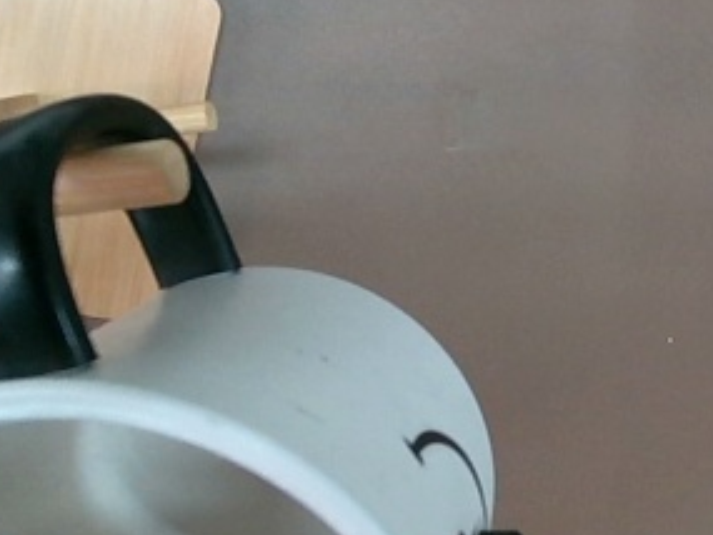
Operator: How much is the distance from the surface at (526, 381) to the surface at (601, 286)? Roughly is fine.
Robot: 7 centimetres
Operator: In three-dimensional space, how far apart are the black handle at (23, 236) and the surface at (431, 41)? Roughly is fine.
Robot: 38 centimetres
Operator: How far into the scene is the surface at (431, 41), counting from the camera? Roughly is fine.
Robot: 49 centimetres
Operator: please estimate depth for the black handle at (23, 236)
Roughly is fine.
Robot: 13 centimetres
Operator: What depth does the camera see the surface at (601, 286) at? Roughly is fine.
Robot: 52 centimetres
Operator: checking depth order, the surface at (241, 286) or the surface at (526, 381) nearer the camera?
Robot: the surface at (241, 286)
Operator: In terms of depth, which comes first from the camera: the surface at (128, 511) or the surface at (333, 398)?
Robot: the surface at (333, 398)
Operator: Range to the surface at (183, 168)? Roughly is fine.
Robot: 18 centimetres
